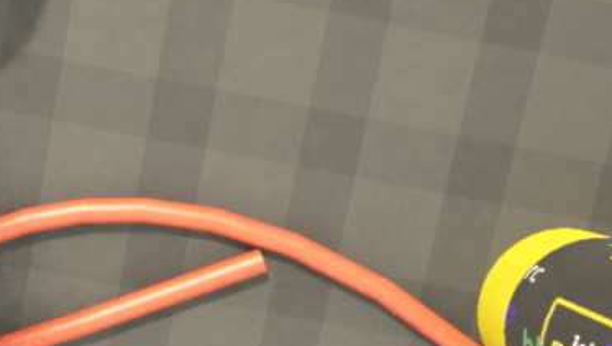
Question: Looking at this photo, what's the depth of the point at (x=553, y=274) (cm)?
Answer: 17.2 cm

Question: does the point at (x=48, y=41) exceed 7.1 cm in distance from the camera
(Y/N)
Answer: Y

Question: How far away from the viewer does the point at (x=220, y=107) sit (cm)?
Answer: 17.8 cm

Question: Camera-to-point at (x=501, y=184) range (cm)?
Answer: 19.5 cm

